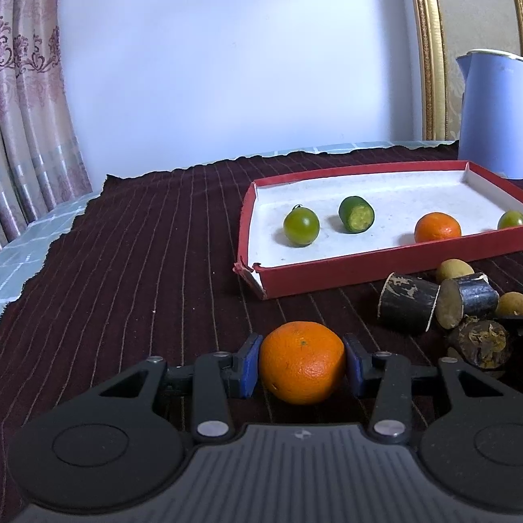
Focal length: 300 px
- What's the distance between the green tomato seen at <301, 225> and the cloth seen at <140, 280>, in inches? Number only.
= 7
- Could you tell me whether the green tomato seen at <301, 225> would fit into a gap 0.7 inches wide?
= no
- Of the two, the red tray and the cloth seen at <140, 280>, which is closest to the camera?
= cloth
